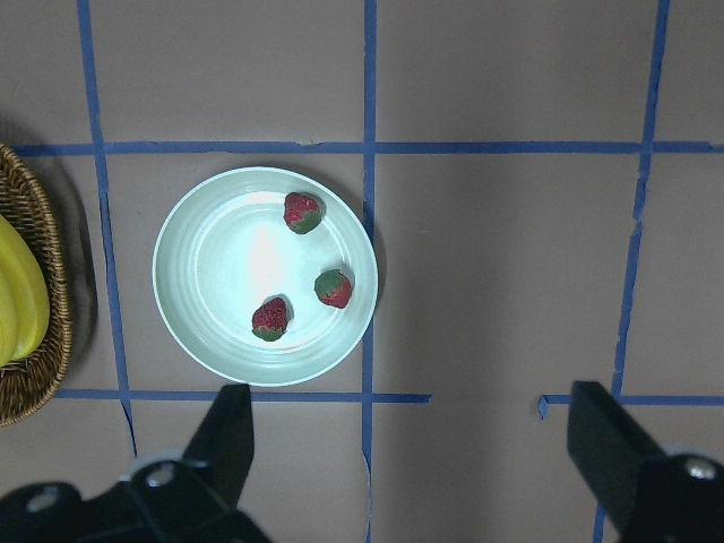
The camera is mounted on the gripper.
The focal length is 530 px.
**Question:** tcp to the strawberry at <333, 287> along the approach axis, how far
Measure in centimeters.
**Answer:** About 29.0 cm, forward only.

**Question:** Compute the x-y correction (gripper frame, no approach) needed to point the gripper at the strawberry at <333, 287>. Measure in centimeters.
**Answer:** Aligning the claw with the strawberry at <333, 287> in the end effector's frame takes 5.0 cm to the left and 3.8 cm down.

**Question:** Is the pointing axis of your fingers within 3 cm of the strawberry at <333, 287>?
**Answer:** no

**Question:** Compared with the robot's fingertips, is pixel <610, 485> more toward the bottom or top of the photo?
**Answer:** Pixel <610, 485> is nearer the bottom of the photo than the robot's fingertips.

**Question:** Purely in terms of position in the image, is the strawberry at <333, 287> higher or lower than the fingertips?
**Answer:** In the image, the strawberry at <333, 287> appears higher than the fingertips.

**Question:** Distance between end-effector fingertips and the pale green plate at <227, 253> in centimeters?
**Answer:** Around 34.5 cm to the pale green plate at <227, 253>.

